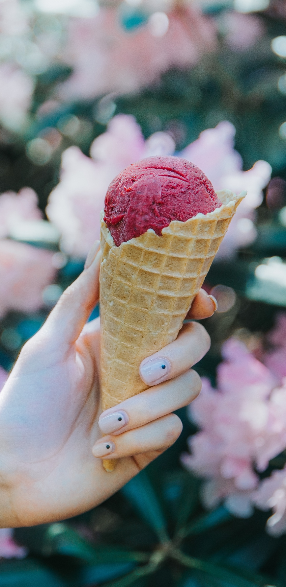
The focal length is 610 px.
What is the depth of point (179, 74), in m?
0.522
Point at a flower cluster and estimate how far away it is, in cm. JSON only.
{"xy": [132, 148], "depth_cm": 41.1}
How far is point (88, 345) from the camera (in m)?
0.384
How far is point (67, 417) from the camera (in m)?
0.355
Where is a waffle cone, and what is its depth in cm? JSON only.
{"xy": [151, 293], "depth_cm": 30.9}
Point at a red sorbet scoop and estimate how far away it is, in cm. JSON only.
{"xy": [156, 197], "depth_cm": 29.2}
